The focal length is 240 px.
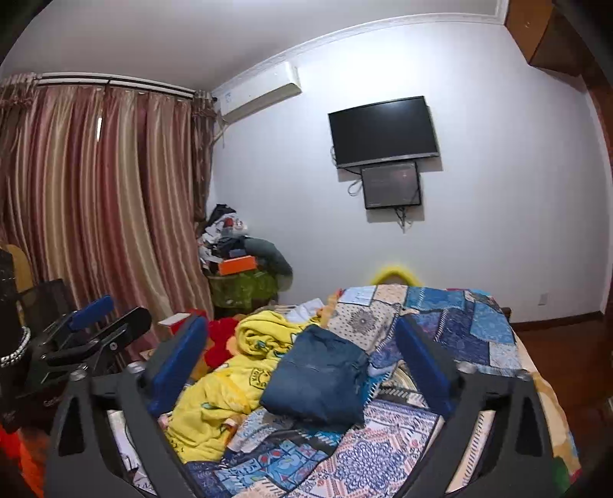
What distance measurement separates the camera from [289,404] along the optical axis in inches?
16.80

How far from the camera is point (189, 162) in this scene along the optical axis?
193.8cm

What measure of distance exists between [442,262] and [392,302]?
86.4 cm

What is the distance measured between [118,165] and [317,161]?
5.150 feet

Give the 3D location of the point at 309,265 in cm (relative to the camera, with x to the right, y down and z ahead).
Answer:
(9.4, 9.5, 193.5)

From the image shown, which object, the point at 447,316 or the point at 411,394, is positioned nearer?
the point at 411,394

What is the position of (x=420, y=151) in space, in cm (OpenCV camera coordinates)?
(79.2, -66.2, 128.7)

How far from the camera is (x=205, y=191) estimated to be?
2.173m

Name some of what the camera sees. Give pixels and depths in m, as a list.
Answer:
- yellow fleece (225,391): 0.528 m
- denim (320,379): 0.480 m

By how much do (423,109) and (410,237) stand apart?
90.5 centimetres

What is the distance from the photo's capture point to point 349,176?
64.25 inches

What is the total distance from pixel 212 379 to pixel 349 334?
0.473 m

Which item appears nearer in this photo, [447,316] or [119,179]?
[447,316]

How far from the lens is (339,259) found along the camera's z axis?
1802mm

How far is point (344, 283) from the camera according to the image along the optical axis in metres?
1.820

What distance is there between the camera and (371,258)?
5.492 feet

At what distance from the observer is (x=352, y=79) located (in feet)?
4.686

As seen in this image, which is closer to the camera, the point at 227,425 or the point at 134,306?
the point at 227,425
